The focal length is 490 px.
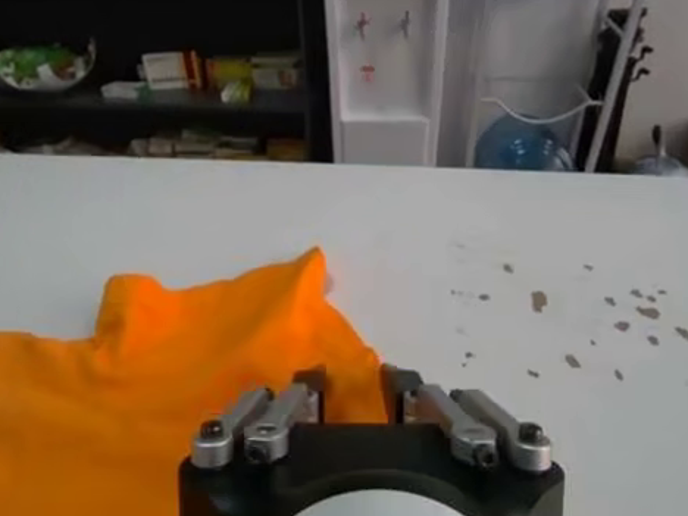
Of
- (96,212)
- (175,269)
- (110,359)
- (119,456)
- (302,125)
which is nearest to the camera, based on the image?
(119,456)

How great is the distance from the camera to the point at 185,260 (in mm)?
321

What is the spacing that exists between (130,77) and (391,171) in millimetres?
1633

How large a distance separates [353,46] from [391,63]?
10.8 cm

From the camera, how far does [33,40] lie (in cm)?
168.6

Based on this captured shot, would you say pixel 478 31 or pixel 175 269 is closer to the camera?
pixel 175 269

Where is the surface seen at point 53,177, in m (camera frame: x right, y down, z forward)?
(-0.257, -0.071, 0.423)

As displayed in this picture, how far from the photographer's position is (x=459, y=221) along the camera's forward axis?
34.3 centimetres

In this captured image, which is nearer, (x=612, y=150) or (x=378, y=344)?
(x=378, y=344)

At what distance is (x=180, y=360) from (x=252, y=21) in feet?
4.995

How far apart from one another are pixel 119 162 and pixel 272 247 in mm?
208

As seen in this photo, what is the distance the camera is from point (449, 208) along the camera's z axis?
357 mm

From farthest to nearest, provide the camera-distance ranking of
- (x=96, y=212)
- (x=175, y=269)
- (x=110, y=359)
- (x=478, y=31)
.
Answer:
(x=478, y=31), (x=96, y=212), (x=175, y=269), (x=110, y=359)

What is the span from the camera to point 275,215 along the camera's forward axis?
0.359 m

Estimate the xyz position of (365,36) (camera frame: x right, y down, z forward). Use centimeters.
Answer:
(5.2, -55.0, 121.6)

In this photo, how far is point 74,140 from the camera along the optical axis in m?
1.907

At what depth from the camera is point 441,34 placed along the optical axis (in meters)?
1.188

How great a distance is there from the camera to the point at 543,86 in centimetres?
156.5

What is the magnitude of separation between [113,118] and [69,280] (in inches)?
68.40

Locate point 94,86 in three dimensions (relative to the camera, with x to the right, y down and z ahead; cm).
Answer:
(-85.6, -59.0, 164.8)

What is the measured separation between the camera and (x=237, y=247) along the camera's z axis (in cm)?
33.0

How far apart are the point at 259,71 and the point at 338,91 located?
375 millimetres
